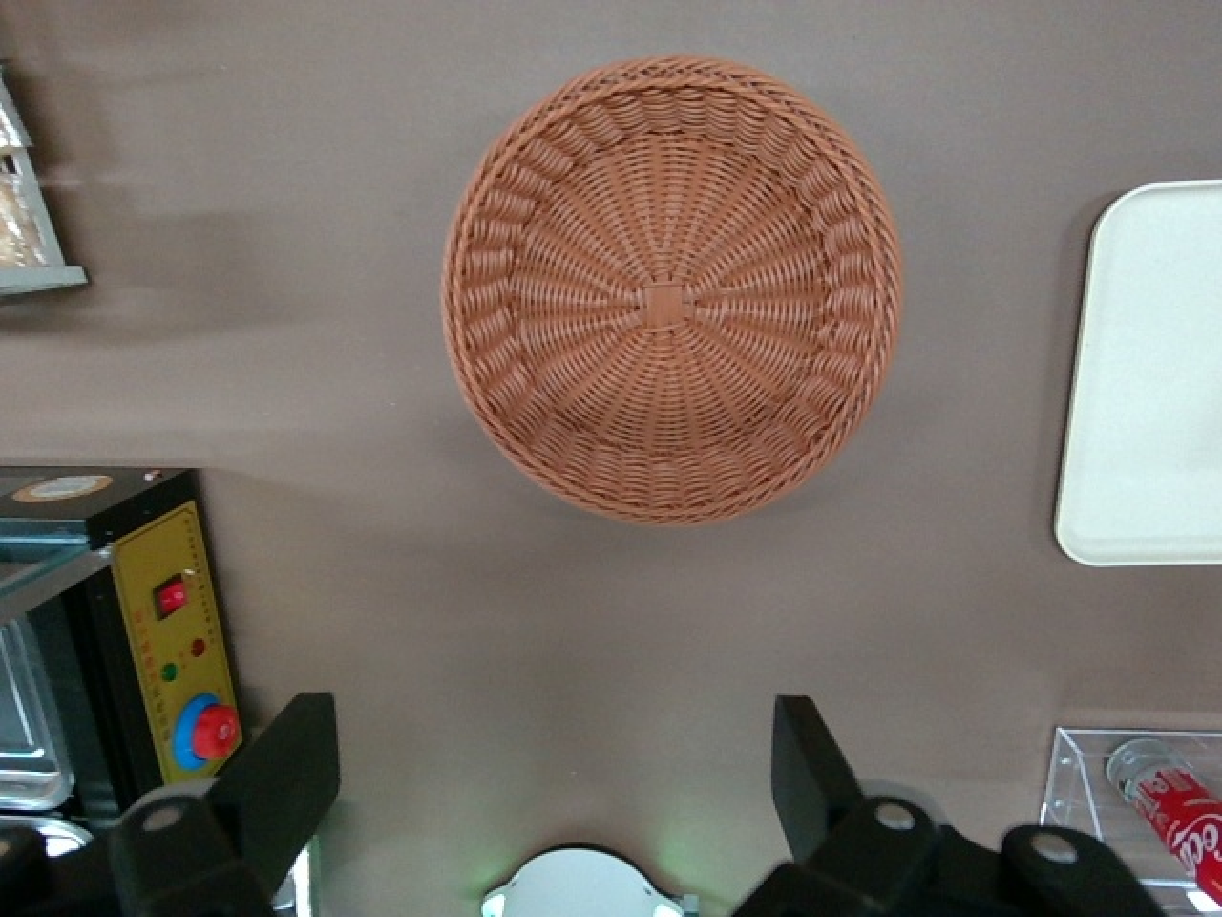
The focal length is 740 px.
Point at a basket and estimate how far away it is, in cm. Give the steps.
Pixel: (673, 277)
Opposite edges: (672, 58), (672, 522)
Apparent size = 522 - 58 = 464 px
Real size ~ 28.9 cm
Distance = focal length * real size / apparent size = 740 * 28.9 / 464 = 46.1 cm
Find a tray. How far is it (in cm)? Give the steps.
Pixel: (1138, 501)
Opposite edges: (1138, 188), (1138, 564)
Apparent size = 564 - 188 = 376 px
Real size ~ 26.7 cm
Distance = focal length * real size / apparent size = 740 * 26.7 / 376 = 52.5 cm
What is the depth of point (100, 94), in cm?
51.7
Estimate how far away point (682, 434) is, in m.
0.539
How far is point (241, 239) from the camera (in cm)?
53.8
